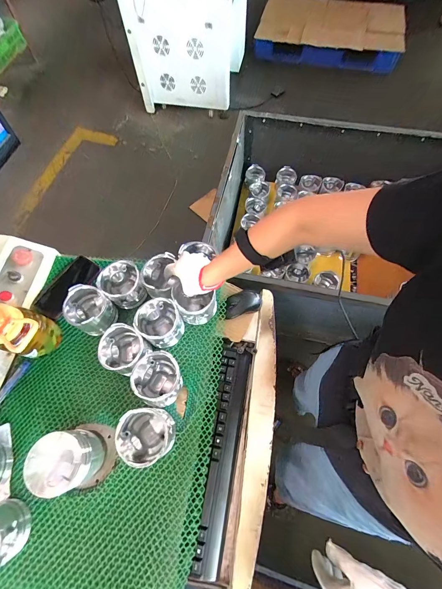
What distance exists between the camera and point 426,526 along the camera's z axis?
22.3 cm

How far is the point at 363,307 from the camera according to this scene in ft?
2.52

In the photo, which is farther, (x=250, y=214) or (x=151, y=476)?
(x=250, y=214)

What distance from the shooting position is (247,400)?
0.65m

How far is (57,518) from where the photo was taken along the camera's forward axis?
487 millimetres

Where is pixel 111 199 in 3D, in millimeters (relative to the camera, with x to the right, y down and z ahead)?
(-835, -727, 2100)

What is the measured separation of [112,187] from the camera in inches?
80.64

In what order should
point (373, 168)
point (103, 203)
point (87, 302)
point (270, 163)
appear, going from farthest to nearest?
point (103, 203), point (270, 163), point (373, 168), point (87, 302)

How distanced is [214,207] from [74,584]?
89.0 centimetres

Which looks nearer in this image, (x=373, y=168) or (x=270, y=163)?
(x=373, y=168)

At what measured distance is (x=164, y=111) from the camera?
2.09 metres

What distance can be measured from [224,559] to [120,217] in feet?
7.11

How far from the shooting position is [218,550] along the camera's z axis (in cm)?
54.3

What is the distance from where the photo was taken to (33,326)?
48.9 centimetres

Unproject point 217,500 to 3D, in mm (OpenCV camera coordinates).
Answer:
(-7, 431, 578)

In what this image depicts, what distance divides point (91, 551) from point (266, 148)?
1.34m

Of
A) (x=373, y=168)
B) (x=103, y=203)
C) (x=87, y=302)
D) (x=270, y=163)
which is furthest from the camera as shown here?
(x=103, y=203)

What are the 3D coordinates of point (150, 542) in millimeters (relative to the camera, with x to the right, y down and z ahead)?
(-121, 424, 472)

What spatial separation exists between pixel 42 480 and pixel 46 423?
15.3 cm

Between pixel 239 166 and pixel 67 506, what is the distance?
1.12 metres

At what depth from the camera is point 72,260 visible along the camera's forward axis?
0.72m

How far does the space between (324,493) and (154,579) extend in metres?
0.34
